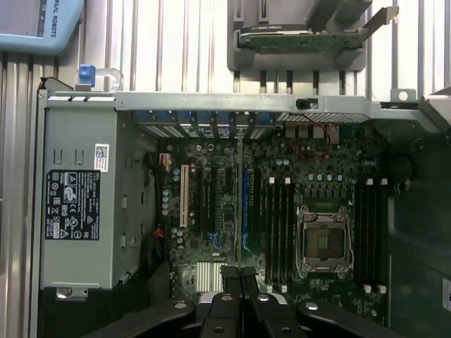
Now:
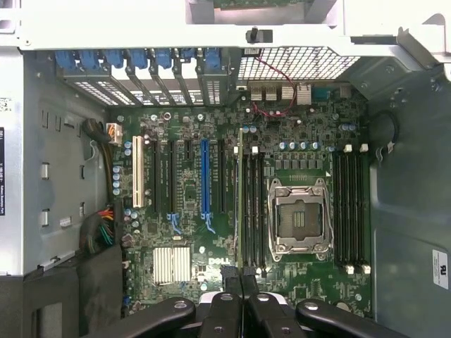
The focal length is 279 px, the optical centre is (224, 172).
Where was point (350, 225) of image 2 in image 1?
[368, 249]
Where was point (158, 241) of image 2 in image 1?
[199, 256]
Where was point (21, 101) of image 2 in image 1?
[114, 149]
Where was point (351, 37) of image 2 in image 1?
[381, 102]
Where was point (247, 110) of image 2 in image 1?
[282, 145]
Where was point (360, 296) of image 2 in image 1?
[375, 312]
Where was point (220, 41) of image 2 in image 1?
[274, 106]
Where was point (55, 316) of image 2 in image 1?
hidden
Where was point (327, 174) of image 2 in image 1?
[349, 203]
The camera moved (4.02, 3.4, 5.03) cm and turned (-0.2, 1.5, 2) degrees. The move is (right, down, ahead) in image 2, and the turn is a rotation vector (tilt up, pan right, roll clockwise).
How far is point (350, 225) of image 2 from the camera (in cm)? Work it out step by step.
Match in image 1: (368, 249)
Lens distortion: small
Corrected for the turn = (368, 249) rotated by (0.2, -1.5, -2) degrees = (361, 242)
Parallax in y = 242 - 225 = 17 px
Pixels from centre = 242 - 172 = 70 px
Depth = (focal length · move down - pixels from centre · move ahead) / parallax = (279 · 3.4 - 70 · 5.03) / 17 = (948.6 - 352.1) / 17 = 596.5 / 17 = 35.1 cm
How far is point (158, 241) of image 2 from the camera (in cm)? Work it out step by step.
Match in image 1: (199, 256)
Lens distortion: small
Corrected for the turn = (199, 256) rotated by (0.2, -1.5, -2) degrees = (195, 256)
Parallax in x = 195 - 158 = 37 px
Pixels from centre = 195 - 224 = -29 px
Depth = (focal length · move right - pixels from centre · move ahead) / parallax = (279 · 4.02 - (-29) · 5.03) / 37 = (1121.58 - (-145.87)) / 37 = 1267.45 / 37 = 34.3 cm
